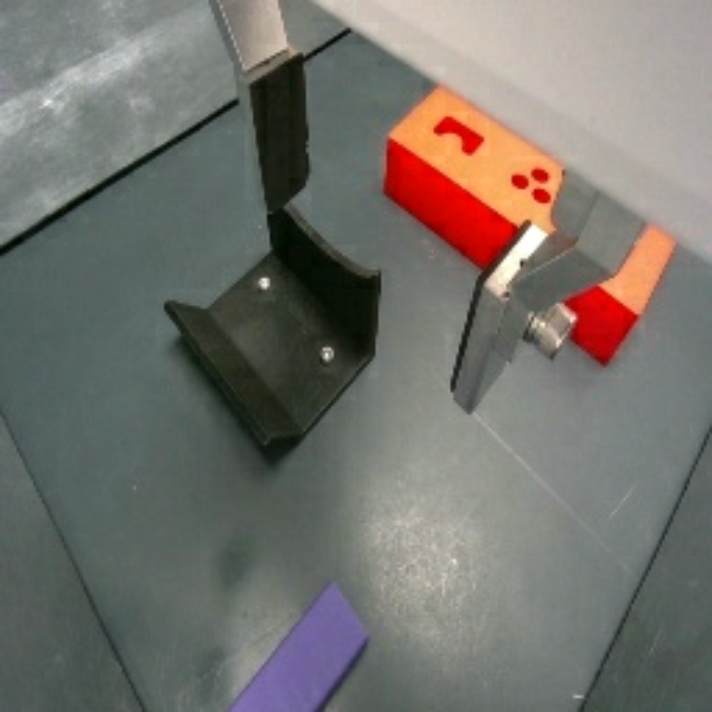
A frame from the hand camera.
The nearer to the camera, of the board at (446, 193) and the block at (307, 666), is the block.
In camera coordinates, the fixture at (282, 343) has a depth of 34.1 cm.
From the spot at (371, 387) to the spot at (285, 618) it is 13.6 cm.
In the depth comparison of the spot at (57, 382) and the spot at (248, 627), the closer one is the spot at (248, 627).
